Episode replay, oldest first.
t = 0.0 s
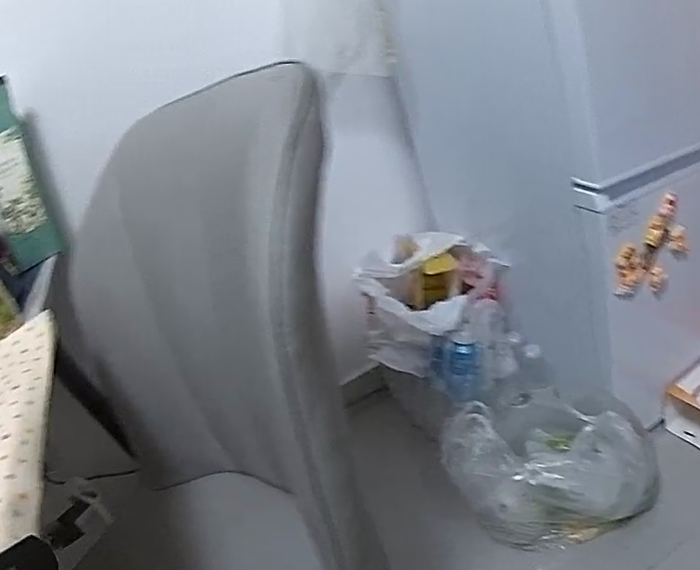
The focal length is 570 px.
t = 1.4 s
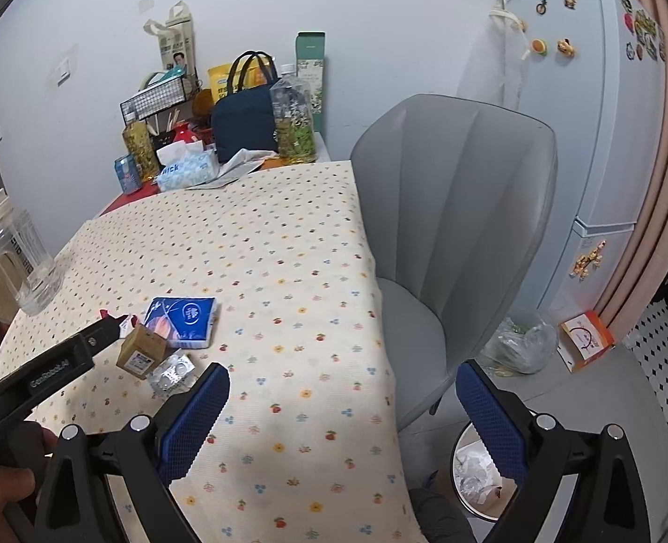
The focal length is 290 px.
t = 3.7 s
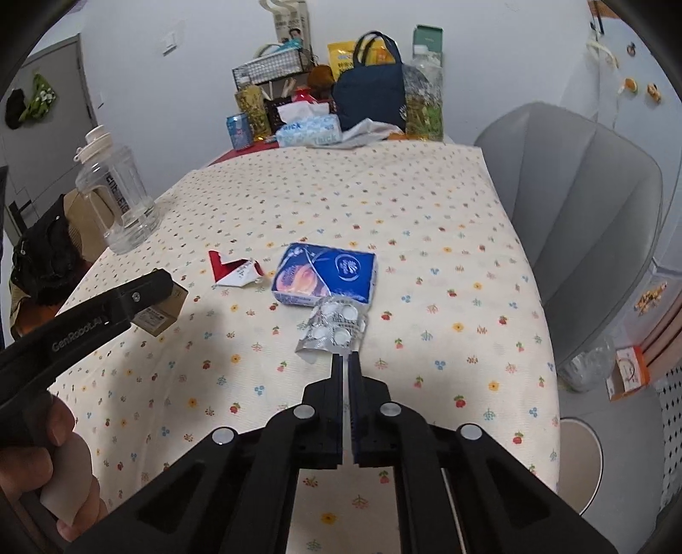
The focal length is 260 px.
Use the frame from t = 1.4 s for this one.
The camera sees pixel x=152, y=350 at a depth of twenty centimetres.
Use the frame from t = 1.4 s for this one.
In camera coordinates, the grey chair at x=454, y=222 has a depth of fifty-three centimetres.
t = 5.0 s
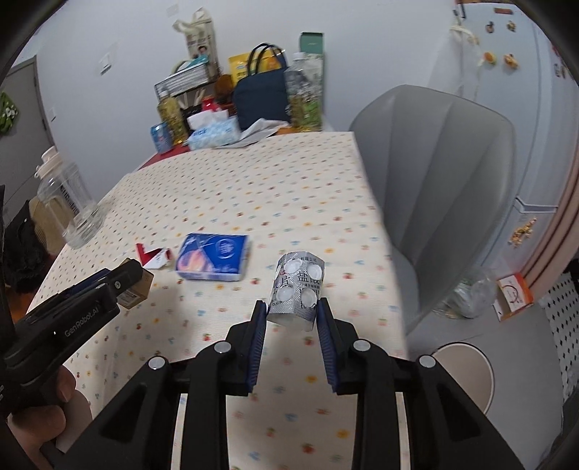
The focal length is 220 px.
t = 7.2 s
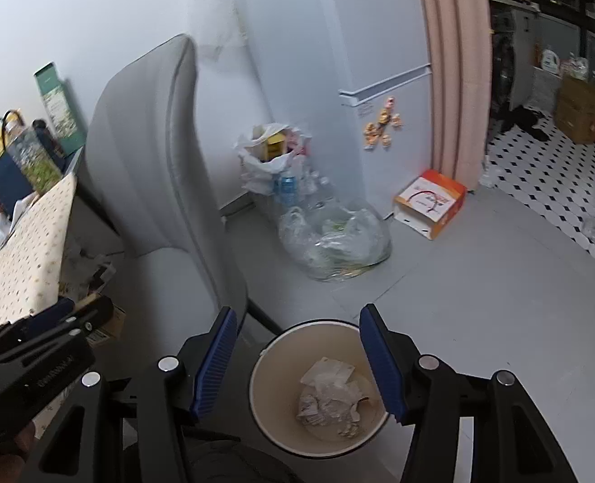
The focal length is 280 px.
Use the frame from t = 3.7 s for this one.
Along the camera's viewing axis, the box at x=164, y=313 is fourteen centimetres out.
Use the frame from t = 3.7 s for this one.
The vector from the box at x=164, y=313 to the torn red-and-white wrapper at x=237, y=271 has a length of ten centimetres.
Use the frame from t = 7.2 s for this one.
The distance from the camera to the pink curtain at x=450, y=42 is sixty-six centimetres.
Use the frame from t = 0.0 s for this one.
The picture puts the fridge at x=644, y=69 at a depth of seventy-three centimetres.
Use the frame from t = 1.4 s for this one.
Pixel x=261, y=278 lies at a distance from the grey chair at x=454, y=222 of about forty centimetres.
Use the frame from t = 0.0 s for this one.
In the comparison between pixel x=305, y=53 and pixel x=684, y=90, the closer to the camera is pixel x=684, y=90.
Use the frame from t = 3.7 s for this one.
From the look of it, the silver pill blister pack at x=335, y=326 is sixteen centimetres from the camera.
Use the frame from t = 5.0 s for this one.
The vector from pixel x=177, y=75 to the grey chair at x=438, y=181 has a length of ninety-eight centimetres.
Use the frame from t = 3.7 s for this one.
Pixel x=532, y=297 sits eighteen centimetres from the camera.
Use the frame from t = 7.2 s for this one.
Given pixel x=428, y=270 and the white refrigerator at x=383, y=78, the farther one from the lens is pixel x=428, y=270.
